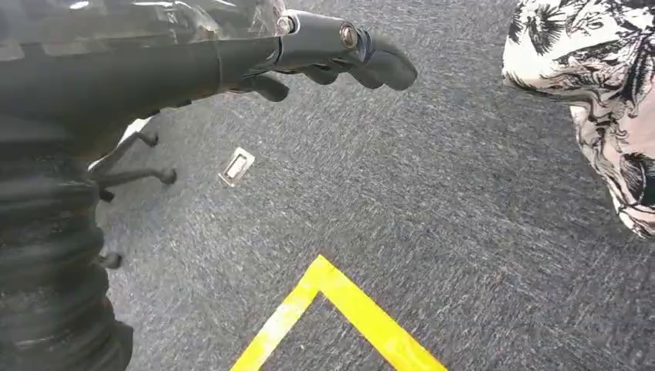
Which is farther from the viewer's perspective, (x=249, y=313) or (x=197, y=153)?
(x=197, y=153)

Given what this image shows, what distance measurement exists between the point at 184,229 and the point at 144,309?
27.5 cm

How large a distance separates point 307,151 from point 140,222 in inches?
31.44

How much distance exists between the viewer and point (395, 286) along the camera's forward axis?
61.3 cm

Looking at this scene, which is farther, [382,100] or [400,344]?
[382,100]

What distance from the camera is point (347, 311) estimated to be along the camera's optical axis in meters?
0.647

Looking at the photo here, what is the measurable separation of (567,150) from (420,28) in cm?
50.9

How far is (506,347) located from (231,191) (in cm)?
83.2

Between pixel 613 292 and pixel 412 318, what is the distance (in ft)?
0.939

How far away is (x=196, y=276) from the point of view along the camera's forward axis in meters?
0.958

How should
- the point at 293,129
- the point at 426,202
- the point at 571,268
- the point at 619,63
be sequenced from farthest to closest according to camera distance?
the point at 293,129
the point at 426,202
the point at 571,268
the point at 619,63

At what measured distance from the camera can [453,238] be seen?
590 mm

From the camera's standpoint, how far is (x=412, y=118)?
75.9cm

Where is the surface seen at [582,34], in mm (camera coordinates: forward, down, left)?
(234, -110, -178)

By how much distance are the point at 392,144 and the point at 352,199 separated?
15.4 centimetres

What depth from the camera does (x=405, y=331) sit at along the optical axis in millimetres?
568

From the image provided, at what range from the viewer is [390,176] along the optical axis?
724 millimetres

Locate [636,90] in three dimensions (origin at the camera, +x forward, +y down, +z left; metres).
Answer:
(0.237, -0.070, -0.219)

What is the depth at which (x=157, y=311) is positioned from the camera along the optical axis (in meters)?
0.992

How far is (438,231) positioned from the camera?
61.1 centimetres

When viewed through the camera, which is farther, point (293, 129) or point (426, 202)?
point (293, 129)

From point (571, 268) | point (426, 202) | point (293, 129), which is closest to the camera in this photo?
point (571, 268)

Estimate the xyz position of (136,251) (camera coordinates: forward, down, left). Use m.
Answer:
(1.211, 0.238, 0.727)
